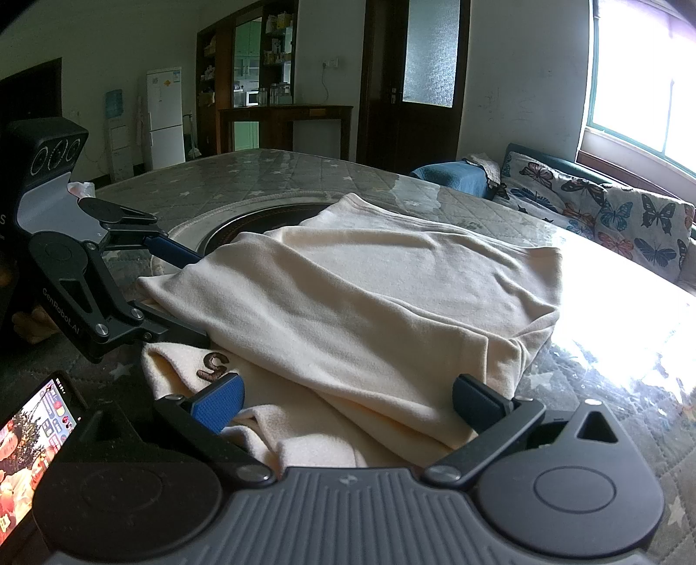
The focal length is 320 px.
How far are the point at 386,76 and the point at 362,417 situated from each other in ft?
9.221

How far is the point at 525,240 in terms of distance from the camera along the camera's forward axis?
14.87 inches

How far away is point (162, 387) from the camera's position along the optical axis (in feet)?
0.430

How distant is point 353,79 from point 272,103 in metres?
0.714

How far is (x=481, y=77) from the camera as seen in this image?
155.8 centimetres

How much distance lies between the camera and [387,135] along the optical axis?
97.19 inches

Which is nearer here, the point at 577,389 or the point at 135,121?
the point at 577,389

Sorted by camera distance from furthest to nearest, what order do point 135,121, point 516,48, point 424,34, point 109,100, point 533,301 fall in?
point 135,121
point 109,100
point 424,34
point 516,48
point 533,301

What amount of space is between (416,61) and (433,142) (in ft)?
2.582

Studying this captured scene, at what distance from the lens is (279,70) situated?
281.0 centimetres

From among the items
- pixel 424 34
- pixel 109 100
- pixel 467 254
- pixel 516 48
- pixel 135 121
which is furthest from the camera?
pixel 135 121

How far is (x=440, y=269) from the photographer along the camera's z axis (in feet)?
0.957

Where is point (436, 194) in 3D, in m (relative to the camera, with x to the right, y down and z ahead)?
(0.147, -0.182, 0.511)

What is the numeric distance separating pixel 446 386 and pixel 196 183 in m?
0.559

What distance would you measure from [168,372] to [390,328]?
0.418ft

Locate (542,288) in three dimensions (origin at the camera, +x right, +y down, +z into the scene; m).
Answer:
(0.185, -0.013, 0.270)

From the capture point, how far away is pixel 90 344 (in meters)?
0.125

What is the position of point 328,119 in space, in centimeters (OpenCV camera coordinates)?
(-17.4, -154.8, 243.2)

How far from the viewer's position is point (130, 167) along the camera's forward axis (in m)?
3.408

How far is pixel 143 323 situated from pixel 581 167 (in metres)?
2.017

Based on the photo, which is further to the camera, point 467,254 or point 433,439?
point 467,254

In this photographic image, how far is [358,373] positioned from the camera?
0.167 meters

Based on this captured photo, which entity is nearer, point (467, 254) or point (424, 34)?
point (467, 254)
